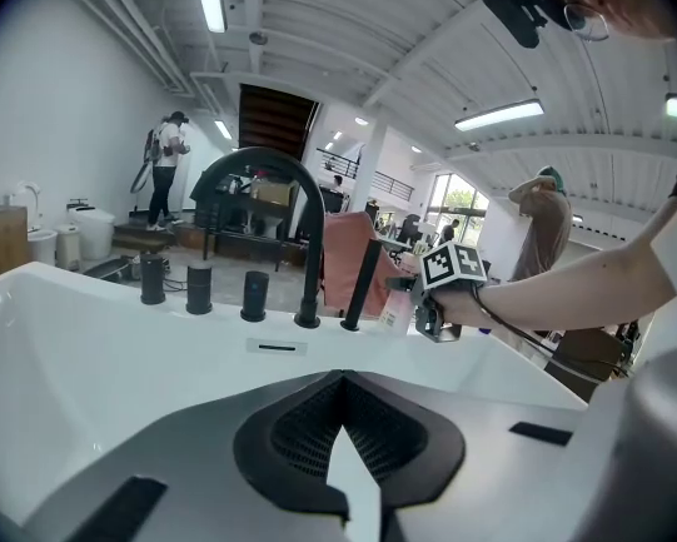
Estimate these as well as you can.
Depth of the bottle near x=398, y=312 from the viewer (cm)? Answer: 41.6 centimetres
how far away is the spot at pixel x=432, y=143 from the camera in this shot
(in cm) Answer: 297.2 centimetres
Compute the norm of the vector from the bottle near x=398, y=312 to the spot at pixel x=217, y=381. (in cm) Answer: 40.7 centimetres
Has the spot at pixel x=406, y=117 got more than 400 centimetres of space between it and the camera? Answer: no
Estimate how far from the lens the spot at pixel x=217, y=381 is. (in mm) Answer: 293 millimetres
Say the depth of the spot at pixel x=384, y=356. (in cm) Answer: 40.8 centimetres
